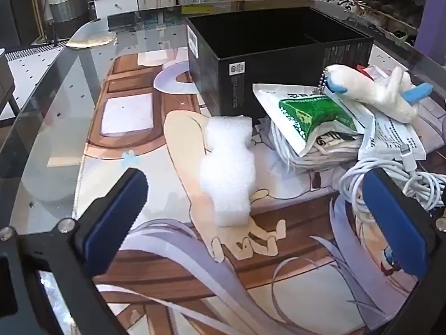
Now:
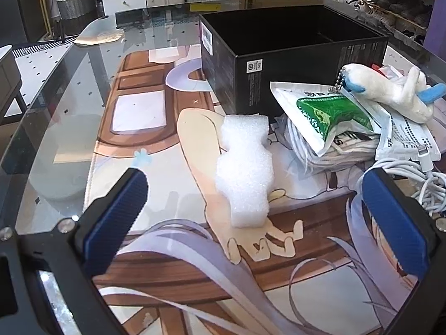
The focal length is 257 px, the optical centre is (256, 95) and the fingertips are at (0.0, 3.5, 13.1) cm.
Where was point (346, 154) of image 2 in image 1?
[330, 154]
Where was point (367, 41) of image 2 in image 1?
[352, 42]
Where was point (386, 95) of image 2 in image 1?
[370, 95]
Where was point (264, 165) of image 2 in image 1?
[247, 166]
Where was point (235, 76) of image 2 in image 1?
[218, 78]
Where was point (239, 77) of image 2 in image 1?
[222, 79]
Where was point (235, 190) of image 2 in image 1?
[218, 190]
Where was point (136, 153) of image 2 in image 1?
[124, 155]
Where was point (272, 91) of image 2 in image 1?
[255, 92]
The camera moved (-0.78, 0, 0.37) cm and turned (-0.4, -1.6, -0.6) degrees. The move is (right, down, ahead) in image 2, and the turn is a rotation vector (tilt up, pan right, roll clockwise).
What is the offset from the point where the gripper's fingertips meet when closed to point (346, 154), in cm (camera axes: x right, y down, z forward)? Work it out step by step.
Same point in image 1: (330, 154)
Lens distortion: too large to triangulate
Estimated depth ≈ 18.3 cm
Right of the camera ≈ 6.9 cm
Down from the camera ≈ 4.5 cm
Offset = (right, down, depth) - fingertips = (6.9, 4.5, 18.3) - (0.0, 3.5, 13.1) = (6.9, 1.0, 5.2) cm
If I closed now, would that point be between the fingertips? no
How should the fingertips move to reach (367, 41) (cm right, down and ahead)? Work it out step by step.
Same point in image 1: (352, 42)
Lens distortion: too large to triangulate
Estimated depth ≈ 23.5 cm
Right of the camera ≈ 11.1 cm
Down from the camera ≈ -5.4 cm
Offset = (right, down, depth) - fingertips = (11.1, -5.4, 23.5) - (0.0, 3.5, 13.1) = (11.1, -8.9, 10.4) cm
If I closed now, would that point be between the fingertips? no
